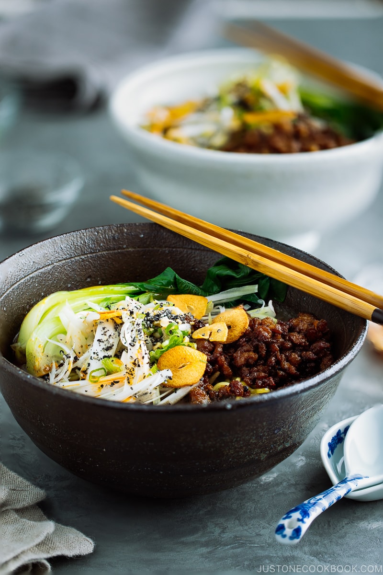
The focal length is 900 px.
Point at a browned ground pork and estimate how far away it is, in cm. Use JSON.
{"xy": [265, 357], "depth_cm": 44.4}
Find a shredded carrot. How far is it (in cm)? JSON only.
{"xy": [268, 116], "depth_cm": 66.0}
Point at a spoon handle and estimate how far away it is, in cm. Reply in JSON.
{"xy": [311, 511], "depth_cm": 38.4}
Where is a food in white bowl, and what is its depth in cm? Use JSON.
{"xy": [259, 117], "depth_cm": 66.3}
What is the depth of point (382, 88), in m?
0.670
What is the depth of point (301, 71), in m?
0.745
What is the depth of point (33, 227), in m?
0.689
